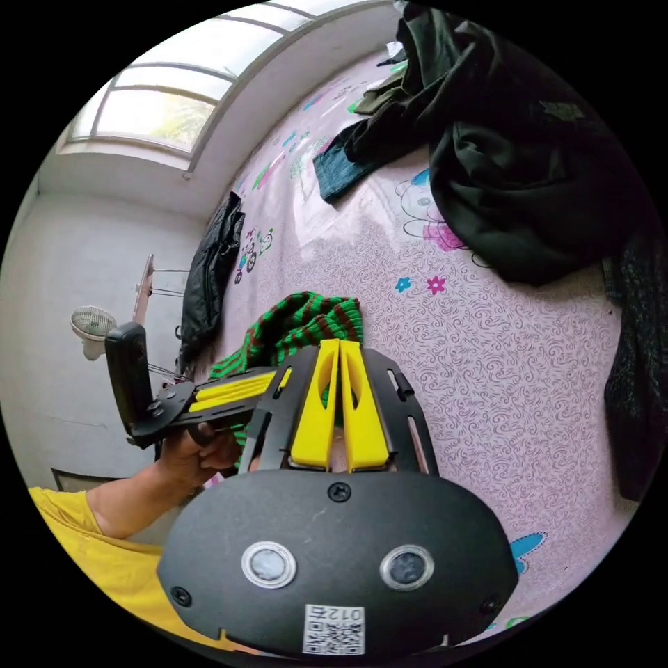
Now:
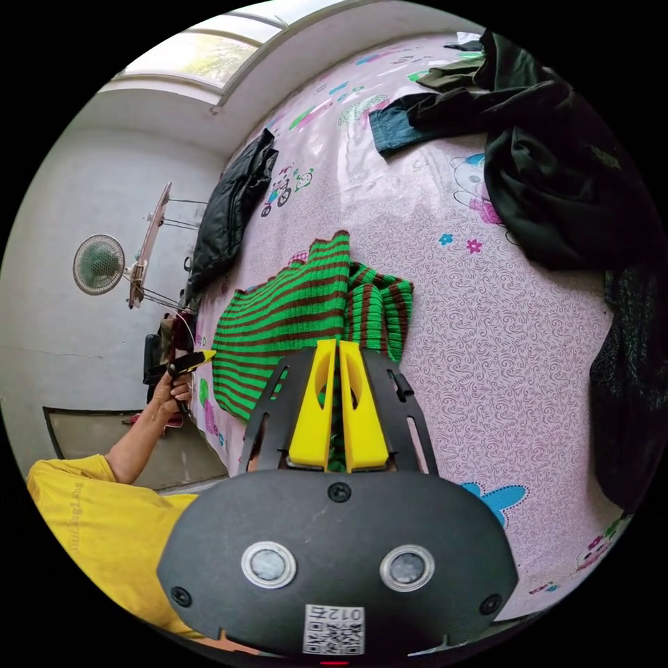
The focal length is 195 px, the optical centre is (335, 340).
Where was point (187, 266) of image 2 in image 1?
[178, 335]
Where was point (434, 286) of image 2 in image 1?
[398, 344]
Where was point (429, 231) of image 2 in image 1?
[384, 278]
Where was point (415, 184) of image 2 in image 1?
[364, 227]
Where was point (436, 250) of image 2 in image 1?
[394, 299]
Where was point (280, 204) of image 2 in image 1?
[248, 270]
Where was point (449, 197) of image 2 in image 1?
[399, 233]
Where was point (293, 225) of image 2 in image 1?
[260, 292]
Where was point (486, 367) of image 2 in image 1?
[473, 429]
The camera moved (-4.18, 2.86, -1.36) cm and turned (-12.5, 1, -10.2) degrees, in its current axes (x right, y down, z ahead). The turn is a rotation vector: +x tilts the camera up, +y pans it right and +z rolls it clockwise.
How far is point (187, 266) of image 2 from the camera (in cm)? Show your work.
Match in image 1: (178, 335)
Lens distortion: too large to triangulate
Estimated depth ≈ 80.6 cm
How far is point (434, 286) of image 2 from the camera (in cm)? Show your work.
Match in image 1: (398, 344)
Lens distortion: too large to triangulate
Estimated depth ≈ 16.2 cm
